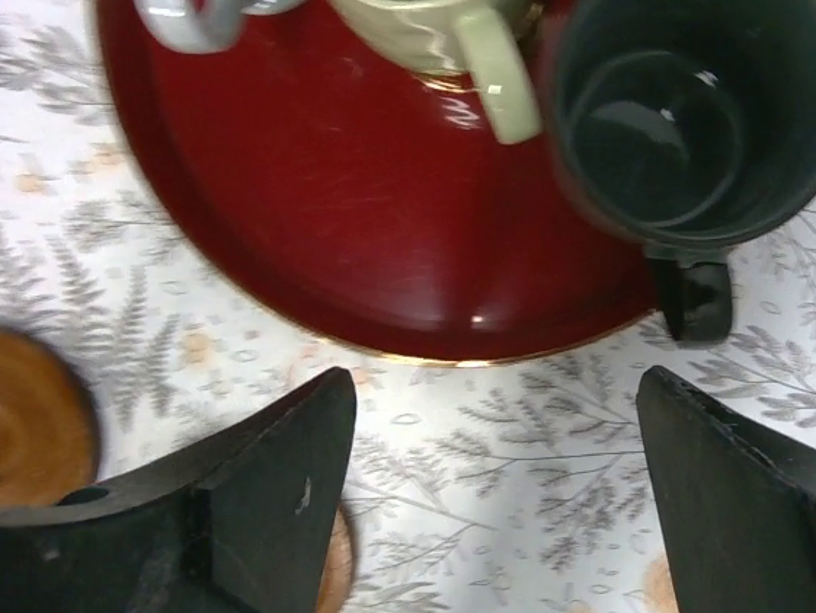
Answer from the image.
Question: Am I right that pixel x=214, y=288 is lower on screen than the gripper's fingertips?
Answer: No

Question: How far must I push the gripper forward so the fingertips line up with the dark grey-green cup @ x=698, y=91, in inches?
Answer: ~6.0 inches

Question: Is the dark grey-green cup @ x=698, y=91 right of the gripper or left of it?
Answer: Right

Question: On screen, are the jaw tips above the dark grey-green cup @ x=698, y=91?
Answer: No

